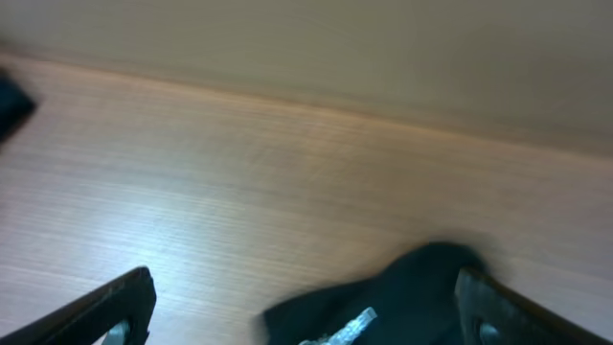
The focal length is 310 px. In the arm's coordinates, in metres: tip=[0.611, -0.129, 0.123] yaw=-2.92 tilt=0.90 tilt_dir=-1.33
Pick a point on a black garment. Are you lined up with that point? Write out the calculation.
Black garment: pixel (407, 293)
Spot straight below the gripper: (308, 303)
Error right in the image: about 0.065 m
Error up in the image: about 0.007 m
Image right, in the arm's axes = (cos(yaw), sin(yaw)) = (cos(-2.92), sin(-2.92)) = (-0.976, -0.220)
Image up, in the arm's axes = (-sin(yaw), cos(yaw)) = (0.220, -0.976)
Move = error right * image right + error up * image up = 0.065 * (-0.976, -0.220) + 0.007 * (0.220, -0.976) = (-0.062, -0.021) m
Goal = tip + move = (0.611, -0.129) + (-0.062, -0.021) = (0.549, -0.150) m
Length of the move = sqrt((-0.062)^2 + (-0.021)^2) = 0.065 m
Lined up (within 0.02 m)? 0.065 >= 0.02, so no
